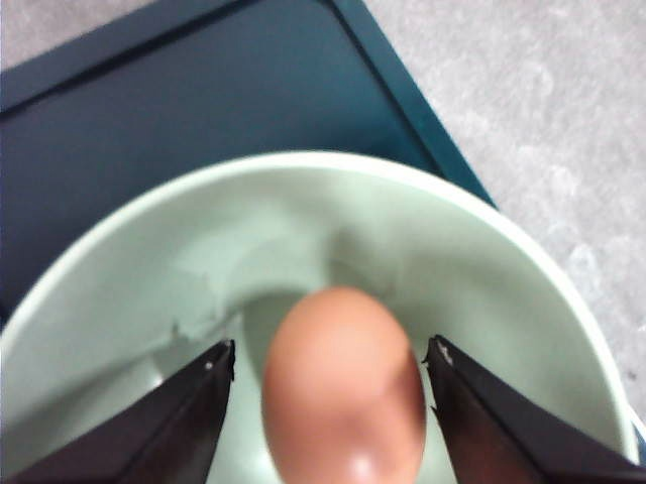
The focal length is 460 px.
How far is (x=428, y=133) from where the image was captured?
161 mm

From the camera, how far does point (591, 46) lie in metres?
0.182

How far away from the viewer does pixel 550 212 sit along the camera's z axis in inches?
6.67

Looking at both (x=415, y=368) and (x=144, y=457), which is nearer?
(x=144, y=457)

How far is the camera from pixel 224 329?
0.481ft

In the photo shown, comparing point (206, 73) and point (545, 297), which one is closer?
point (545, 297)

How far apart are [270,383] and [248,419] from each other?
4.1 cm

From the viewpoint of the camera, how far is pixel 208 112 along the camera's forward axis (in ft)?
0.513

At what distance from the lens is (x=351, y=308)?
0.115 meters

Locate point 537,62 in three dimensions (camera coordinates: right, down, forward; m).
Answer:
(0.078, -0.069, 0.178)

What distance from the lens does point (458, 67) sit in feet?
0.569

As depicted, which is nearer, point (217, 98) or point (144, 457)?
point (144, 457)

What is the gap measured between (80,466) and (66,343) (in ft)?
0.114

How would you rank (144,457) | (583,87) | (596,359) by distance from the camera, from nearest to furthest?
(144,457) → (596,359) → (583,87)

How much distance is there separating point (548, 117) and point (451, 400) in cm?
12.1

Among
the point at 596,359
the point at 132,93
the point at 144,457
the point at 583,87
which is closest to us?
the point at 144,457

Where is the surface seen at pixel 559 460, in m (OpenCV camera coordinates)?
(0.035, 0.034, 0.072)

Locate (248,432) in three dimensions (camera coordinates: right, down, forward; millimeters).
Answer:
(-27, 60, 144)

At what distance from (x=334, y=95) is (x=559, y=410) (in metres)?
0.119

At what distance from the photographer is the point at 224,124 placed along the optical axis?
15.6 cm

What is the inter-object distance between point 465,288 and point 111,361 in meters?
0.092

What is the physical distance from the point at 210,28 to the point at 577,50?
14.0 cm

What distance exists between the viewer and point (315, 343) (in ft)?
0.354
